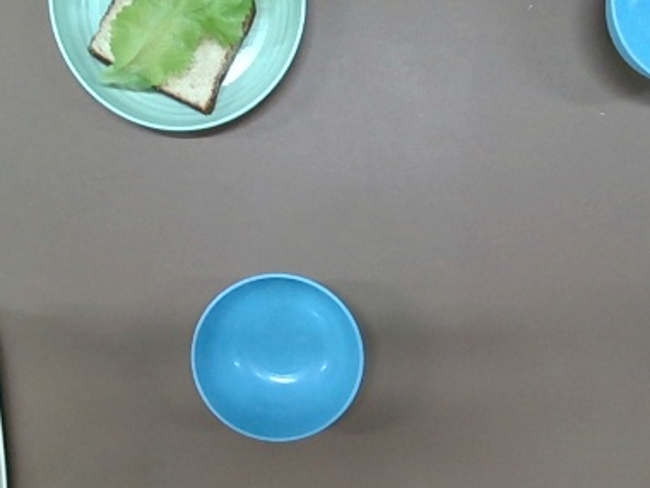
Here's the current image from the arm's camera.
> Find the distance between the spot at [4, 343] and the camera. Answer in cm. Digits only.
57.1
> Can you tell how far the spot at [503, 226] is from the camera in cm? Digits only.
55.2
> distance from camera to the spot at [192, 156] in cm? Digits only.
55.3
